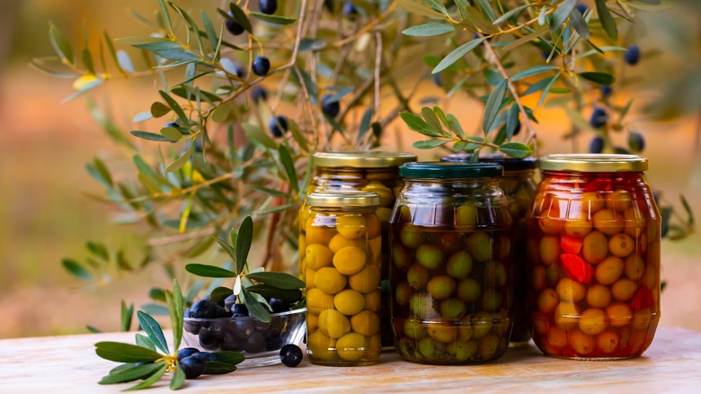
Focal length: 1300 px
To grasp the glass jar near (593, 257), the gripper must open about 9.8 centimeters.
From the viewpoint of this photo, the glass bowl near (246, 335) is 98.7 centimeters away.
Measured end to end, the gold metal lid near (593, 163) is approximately 8.1 centimeters.
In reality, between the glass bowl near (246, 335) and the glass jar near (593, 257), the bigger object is the glass jar.
